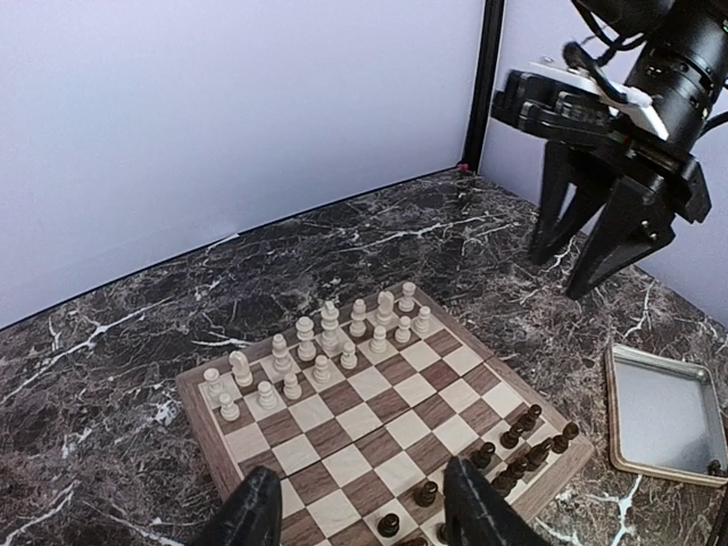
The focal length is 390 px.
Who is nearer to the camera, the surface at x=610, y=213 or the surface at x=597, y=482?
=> the surface at x=610, y=213
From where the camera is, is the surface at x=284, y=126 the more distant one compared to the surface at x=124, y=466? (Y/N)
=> Y
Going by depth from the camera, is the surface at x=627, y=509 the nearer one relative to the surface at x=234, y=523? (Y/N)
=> N
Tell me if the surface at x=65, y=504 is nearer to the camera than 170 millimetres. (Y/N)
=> N
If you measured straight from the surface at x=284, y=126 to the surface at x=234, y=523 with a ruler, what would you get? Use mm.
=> about 571 millimetres
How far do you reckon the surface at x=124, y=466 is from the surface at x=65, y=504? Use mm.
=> about 74 millimetres
